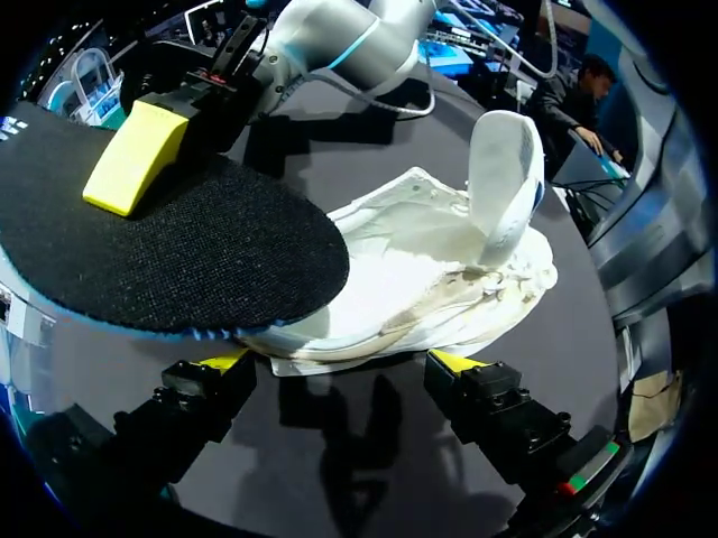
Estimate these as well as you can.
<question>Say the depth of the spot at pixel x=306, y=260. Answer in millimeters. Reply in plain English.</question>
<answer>Along the camera's viewing axis, the spot at pixel x=306, y=260 is 81 millimeters out.</answer>
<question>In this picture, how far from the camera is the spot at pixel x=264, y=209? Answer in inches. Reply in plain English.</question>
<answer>Measured from the camera, the spot at pixel x=264, y=209 is 3.2 inches away.</answer>
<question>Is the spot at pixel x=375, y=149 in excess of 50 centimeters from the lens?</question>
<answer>no</answer>
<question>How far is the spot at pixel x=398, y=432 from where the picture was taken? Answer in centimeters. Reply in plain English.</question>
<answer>The spot at pixel x=398, y=432 appears at a camera distance of 15.6 centimeters.</answer>
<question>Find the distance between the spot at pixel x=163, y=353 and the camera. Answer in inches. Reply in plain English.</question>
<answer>Looking through the camera, the spot at pixel x=163, y=353 is about 6.9 inches away.</answer>
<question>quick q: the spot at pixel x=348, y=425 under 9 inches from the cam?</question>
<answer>yes</answer>
